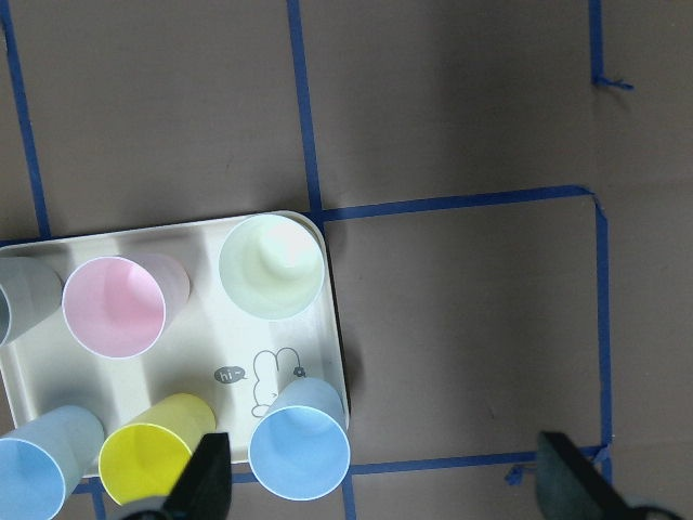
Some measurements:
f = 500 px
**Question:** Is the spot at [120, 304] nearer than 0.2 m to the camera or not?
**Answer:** No.

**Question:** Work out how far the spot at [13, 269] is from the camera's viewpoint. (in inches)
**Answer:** Approximately 15.5 in.

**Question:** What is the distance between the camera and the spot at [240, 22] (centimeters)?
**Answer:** Approximately 40.7 cm.

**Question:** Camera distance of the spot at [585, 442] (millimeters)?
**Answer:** Approximately 457 mm.

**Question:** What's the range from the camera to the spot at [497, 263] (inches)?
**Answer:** Approximately 17.1 in.

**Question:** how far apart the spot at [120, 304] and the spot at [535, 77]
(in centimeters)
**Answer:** Approximately 39.0 cm.

